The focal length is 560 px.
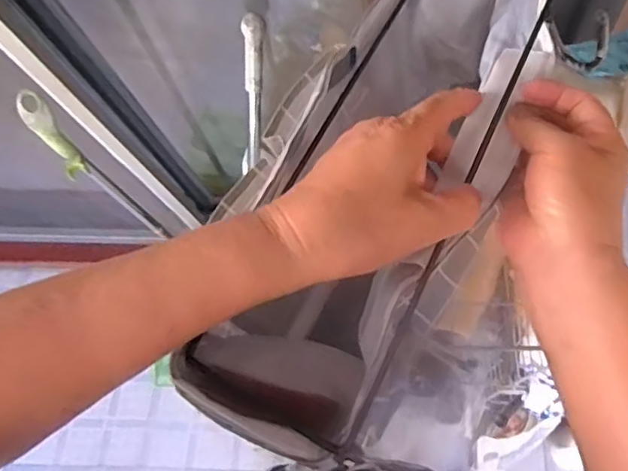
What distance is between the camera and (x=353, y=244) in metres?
0.27

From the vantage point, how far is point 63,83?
0.93m

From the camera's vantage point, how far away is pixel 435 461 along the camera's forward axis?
1272mm

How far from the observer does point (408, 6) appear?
453 mm

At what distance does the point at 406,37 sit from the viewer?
468 millimetres

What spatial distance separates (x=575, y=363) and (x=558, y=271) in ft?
0.15

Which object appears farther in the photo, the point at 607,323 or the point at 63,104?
the point at 63,104

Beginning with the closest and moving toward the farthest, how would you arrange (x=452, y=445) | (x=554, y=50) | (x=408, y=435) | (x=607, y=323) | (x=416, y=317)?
(x=607, y=323)
(x=554, y=50)
(x=416, y=317)
(x=408, y=435)
(x=452, y=445)

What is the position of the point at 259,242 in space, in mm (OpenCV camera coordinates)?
(-24, 3, 269)

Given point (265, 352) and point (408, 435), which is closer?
point (265, 352)

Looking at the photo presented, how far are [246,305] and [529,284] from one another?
146mm

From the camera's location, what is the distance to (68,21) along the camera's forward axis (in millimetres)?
890

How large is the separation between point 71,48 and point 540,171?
0.85 meters

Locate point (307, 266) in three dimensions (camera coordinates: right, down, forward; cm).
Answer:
(-0.1, 1.4, 26.9)

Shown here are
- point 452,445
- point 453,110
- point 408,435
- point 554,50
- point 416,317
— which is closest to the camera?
point 453,110

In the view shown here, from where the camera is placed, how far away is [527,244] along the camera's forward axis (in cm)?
28.9

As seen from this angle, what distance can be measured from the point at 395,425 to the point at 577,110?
2.271ft

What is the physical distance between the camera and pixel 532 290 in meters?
0.29

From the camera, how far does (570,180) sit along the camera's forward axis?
0.894 ft

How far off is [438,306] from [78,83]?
77.5cm

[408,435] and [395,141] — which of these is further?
[408,435]

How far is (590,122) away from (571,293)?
0.368 feet

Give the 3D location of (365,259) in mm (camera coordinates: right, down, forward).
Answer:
(26, 11, 274)
